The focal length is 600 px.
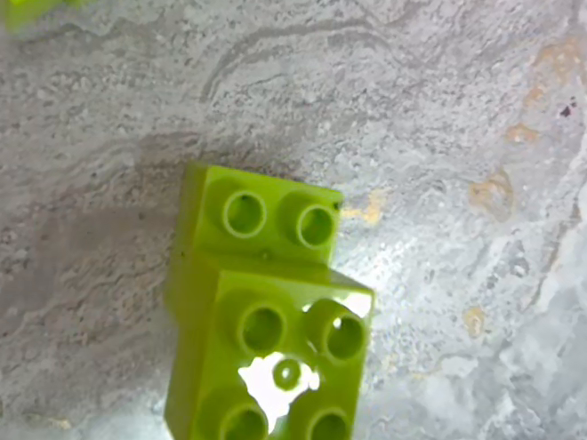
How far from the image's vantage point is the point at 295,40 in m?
0.14

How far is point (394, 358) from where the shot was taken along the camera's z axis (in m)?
0.17

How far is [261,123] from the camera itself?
145 millimetres

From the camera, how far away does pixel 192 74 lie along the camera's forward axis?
137 millimetres

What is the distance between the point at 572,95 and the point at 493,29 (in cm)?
3.5

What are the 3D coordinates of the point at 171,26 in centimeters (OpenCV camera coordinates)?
(-2.8, -4.2, 13.3)

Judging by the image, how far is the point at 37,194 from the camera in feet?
0.42

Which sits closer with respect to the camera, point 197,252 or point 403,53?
point 197,252

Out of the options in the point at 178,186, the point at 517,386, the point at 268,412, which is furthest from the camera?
the point at 517,386

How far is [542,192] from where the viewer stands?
0.18m

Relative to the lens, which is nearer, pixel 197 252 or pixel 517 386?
pixel 197 252

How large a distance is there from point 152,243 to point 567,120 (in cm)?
12.8

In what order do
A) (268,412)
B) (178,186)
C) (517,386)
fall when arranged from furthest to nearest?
(517,386) > (178,186) > (268,412)

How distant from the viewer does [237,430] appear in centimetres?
11.4

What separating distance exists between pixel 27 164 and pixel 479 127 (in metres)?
0.12

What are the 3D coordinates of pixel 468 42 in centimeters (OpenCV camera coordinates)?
(4.9, -4.7, 16.5)

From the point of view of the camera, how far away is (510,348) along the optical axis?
0.18 m

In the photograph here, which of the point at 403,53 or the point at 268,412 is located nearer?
the point at 268,412

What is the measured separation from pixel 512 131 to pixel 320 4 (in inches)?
2.70

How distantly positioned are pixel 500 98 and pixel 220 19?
8.5cm

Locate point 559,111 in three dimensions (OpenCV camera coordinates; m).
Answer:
(0.080, -0.032, 0.180)

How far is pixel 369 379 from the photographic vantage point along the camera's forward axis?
0.17m

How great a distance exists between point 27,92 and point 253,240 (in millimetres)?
56
